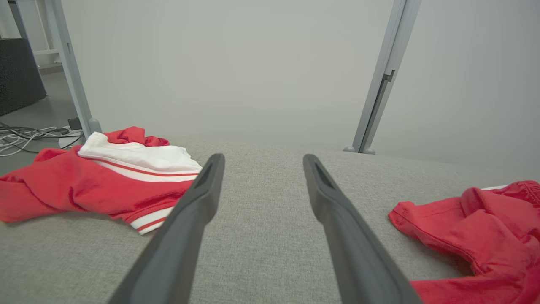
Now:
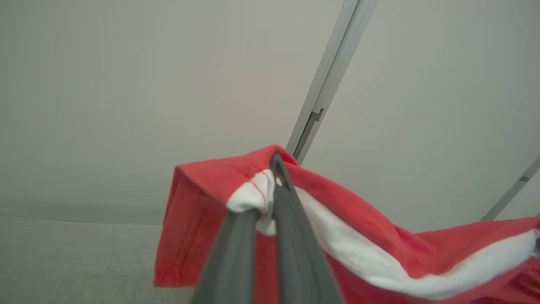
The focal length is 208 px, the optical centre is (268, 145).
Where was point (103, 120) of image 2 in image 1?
[236, 98]
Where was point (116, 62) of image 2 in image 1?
[243, 60]
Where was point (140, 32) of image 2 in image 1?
[255, 38]
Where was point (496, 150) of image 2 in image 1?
out of view
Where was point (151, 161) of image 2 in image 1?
[264, 123]
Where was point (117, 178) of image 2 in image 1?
[244, 137]
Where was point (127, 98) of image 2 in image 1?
[250, 82]
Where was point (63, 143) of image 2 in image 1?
[215, 116]
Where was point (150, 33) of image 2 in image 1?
[261, 37]
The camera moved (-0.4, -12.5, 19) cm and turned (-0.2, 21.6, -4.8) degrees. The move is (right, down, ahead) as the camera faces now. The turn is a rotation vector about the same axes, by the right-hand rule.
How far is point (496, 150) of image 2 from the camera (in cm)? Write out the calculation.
In image 1: out of view, so can't triangulate
Estimated depth ≈ 68.5 cm
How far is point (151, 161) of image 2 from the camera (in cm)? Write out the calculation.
In image 1: (264, 123)
Lens distortion: small
Without the rotation = (264, 123) rotated by (0.2, -21.6, 4.8) degrees = (183, 117)
Parallax in y = 117 − 161 = -44 px
Pixels from centre = 117 − 145 = -28 px
Depth = (focal length × move down − pixels from centre × move ahead) ÷ parallax = (208 × (-12.5) − (-28) × 19) ÷ (-44) = (-2600 − (-532)) ÷ (-44) = -2068 ÷ (-44) = 47.0 cm
